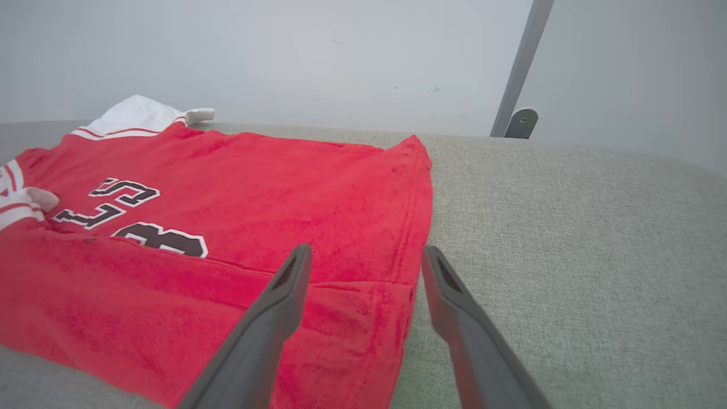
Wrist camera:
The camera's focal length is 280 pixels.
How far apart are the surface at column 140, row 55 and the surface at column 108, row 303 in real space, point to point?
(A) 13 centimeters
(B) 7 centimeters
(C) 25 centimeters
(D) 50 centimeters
D
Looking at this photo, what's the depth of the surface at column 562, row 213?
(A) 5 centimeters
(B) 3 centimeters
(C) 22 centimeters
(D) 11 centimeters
C
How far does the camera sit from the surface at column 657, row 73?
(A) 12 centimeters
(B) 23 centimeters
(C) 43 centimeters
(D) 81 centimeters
C
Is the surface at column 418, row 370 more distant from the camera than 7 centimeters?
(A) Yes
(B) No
A
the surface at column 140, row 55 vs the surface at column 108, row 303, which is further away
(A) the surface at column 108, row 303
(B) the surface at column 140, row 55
B
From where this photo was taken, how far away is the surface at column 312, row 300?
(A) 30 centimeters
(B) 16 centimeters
B
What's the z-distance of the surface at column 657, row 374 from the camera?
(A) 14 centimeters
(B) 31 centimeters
A
